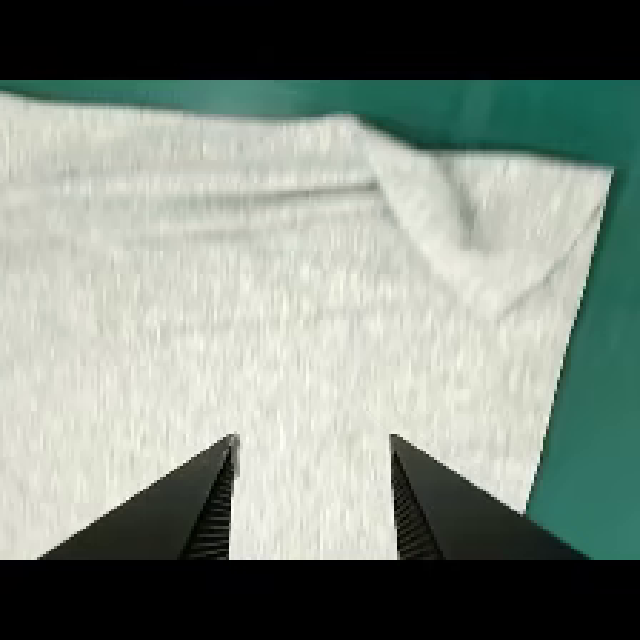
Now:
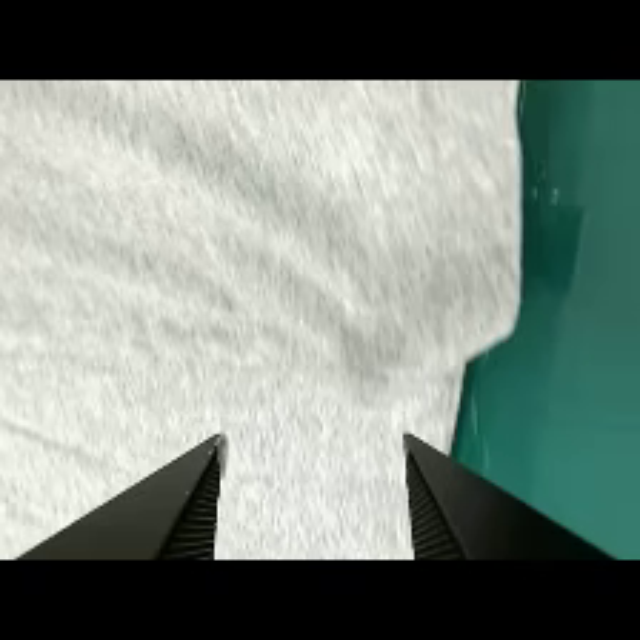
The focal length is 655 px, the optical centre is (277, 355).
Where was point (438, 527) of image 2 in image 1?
on the gripper
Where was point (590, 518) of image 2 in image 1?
out of view
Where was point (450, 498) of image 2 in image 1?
on the gripper
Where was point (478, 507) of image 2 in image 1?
on the gripper
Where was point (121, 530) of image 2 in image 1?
on the gripper
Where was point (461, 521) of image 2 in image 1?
on the gripper
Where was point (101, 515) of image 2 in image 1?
on the gripper
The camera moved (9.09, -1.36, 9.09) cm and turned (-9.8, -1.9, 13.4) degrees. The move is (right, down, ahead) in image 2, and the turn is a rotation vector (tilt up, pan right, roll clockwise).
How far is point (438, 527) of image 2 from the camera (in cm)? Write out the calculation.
Match in image 1: it moves with the camera, so can't triangulate
Depth ≈ 13.4 cm
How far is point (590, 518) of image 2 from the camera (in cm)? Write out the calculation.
Match in image 1: out of view, so can't triangulate
Depth ≈ 24.7 cm
